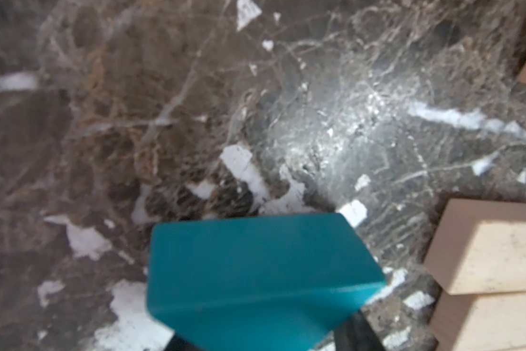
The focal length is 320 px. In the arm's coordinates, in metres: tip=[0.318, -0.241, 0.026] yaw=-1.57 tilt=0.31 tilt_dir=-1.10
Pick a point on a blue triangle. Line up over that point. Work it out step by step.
Blue triangle: at (259, 279)
Spot straight below the gripper: (276, 311)
Error right in the image: about -0.008 m
Error up in the image: about 0.025 m
Image right, in the arm's axes = (cos(yaw), sin(yaw)) = (cos(-1.57), sin(-1.57)) = (0.001, -1.000)
Image up, in the arm's axes = (-sin(yaw), cos(yaw)) = (1.000, 0.001)
Move = error right * image right + error up * image up = -0.008 * (0.001, -1.000) + 0.025 * (1.000, 0.001) = (0.025, 0.008) m
New position = tip + move = (0.318, -0.241) + (0.025, 0.008) = (0.343, -0.233) m
Distance to move = sqrt(0.025^2 + 0.008^2) = 0.026 m
Lined up before moving (within 0.02 m)? 0.026 >= 0.02, so no
